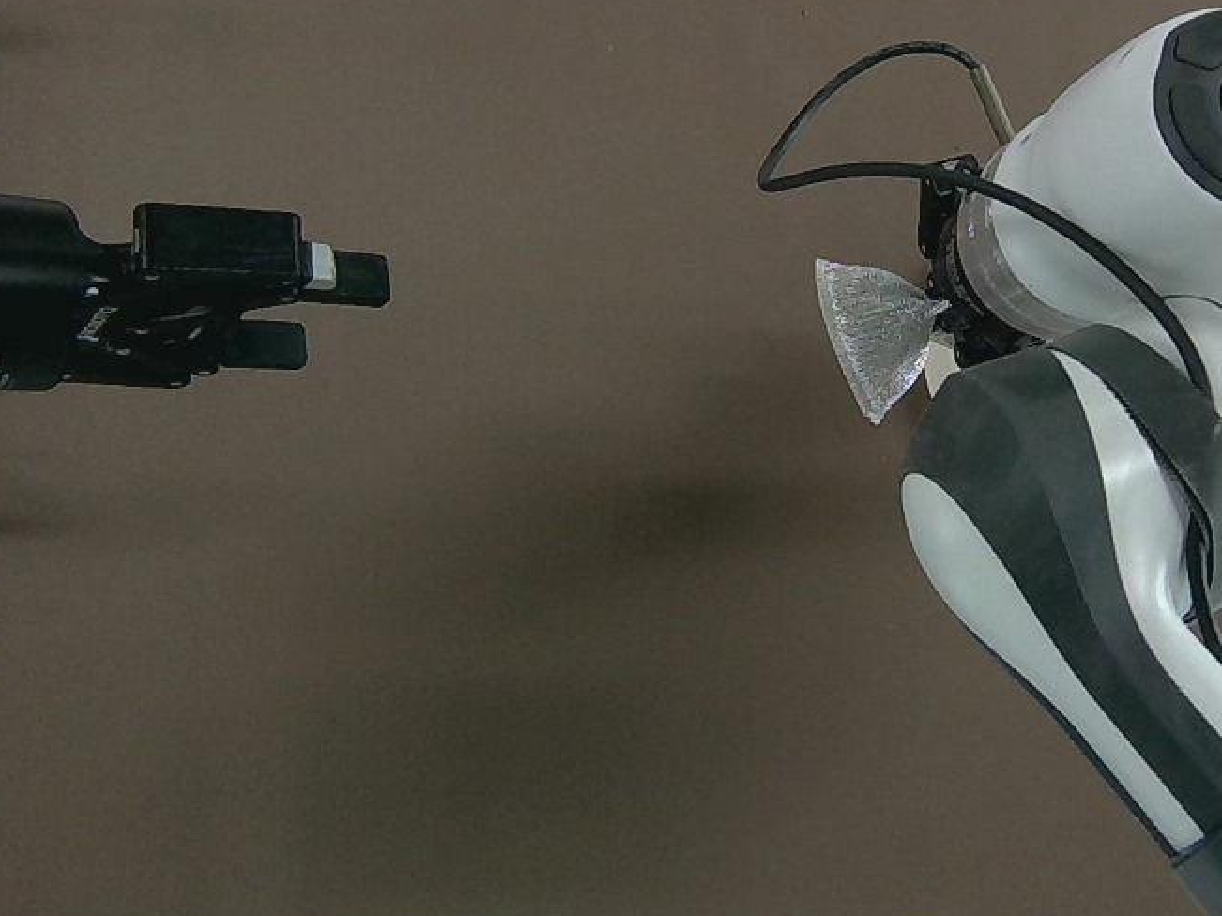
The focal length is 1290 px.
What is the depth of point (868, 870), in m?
0.814
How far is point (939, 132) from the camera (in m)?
0.875
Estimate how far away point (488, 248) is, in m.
0.864
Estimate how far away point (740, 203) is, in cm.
87.0
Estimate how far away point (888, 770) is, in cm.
82.0
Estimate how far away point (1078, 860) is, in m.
0.817
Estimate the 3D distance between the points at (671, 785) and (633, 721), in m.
0.046
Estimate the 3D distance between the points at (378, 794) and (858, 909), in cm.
31.4
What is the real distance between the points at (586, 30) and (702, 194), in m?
0.139
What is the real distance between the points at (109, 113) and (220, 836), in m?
0.480
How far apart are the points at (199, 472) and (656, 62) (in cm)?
40.4
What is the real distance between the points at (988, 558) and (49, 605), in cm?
70.5
